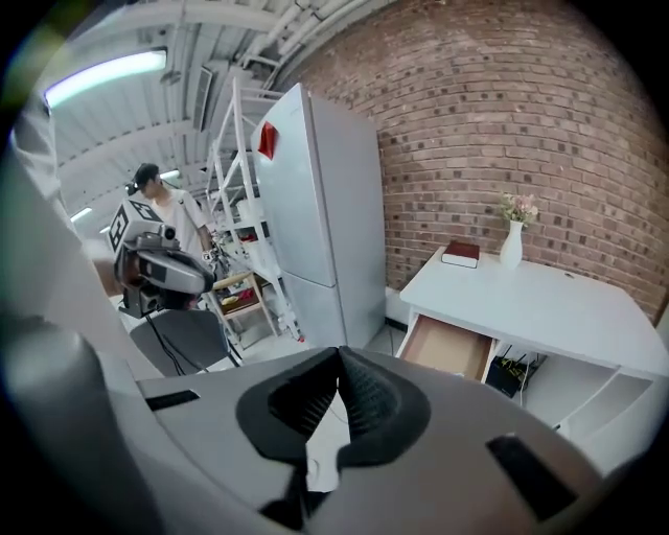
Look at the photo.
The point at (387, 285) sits 134.1 cm from the camera.
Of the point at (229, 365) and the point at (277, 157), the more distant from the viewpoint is the point at (229, 365).
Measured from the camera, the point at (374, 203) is 92.9 cm away.
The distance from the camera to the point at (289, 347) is 130.2 cm.
